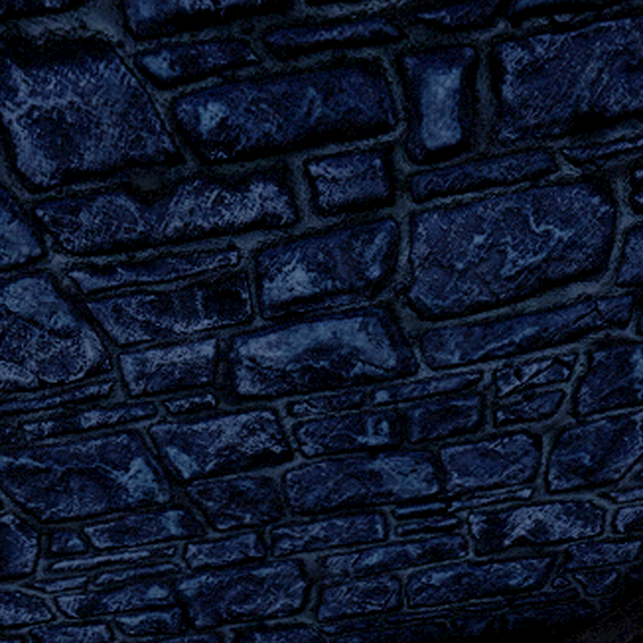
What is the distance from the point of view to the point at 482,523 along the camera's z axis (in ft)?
11.8

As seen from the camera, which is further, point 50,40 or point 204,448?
point 204,448

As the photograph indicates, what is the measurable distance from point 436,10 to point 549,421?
79.0 inches

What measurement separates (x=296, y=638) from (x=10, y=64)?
11.9 feet

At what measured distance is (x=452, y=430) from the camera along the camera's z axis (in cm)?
323

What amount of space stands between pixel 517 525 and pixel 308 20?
288 centimetres

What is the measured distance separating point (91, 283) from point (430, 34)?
65.7 inches

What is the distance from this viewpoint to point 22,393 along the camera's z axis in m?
3.05

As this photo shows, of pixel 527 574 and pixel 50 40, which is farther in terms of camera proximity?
pixel 527 574

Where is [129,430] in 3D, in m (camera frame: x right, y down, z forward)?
(-0.95, 0.56, 3.18)

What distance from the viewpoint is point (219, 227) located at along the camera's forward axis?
2659mm

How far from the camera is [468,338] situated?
295cm

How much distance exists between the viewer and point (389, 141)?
2495 millimetres

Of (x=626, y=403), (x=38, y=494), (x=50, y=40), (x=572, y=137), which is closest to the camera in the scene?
(x=50, y=40)

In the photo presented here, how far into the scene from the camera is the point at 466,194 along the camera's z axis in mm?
2605

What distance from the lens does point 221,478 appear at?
335cm

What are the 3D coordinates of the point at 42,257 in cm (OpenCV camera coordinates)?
(-114, -25, 271)

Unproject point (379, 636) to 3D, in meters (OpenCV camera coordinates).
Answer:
(0.41, 2.17, 4.13)

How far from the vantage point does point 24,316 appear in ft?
9.34

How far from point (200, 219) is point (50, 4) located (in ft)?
2.78

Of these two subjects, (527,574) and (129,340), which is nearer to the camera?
(129,340)

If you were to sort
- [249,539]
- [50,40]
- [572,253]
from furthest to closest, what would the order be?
[249,539] > [572,253] > [50,40]

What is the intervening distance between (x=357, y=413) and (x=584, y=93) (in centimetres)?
171
